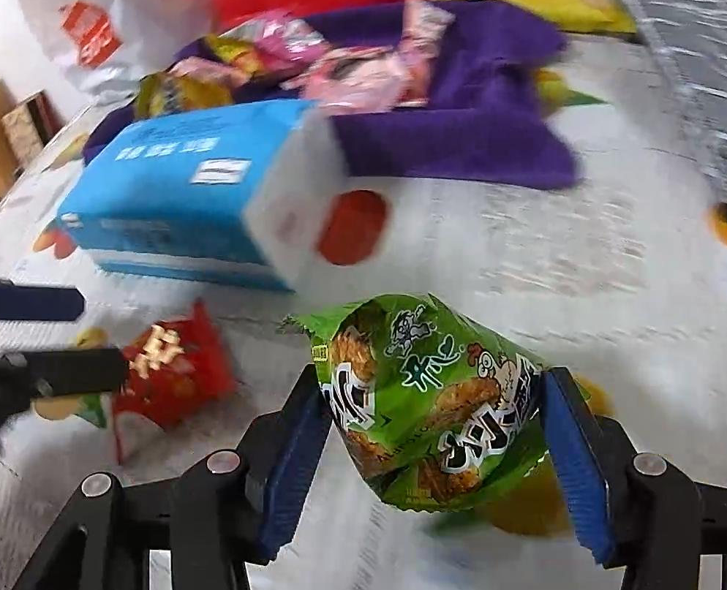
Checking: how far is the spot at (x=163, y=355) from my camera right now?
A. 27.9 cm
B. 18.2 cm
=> B.
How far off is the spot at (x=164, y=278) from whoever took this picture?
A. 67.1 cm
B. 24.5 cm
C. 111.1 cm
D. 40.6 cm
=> B.
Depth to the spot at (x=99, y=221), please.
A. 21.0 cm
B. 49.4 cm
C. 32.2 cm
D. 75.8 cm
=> A.
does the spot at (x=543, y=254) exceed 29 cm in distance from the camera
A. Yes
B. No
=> B.
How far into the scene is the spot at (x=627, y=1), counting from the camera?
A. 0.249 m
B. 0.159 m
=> A.
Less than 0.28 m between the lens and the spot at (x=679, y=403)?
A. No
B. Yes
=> B.
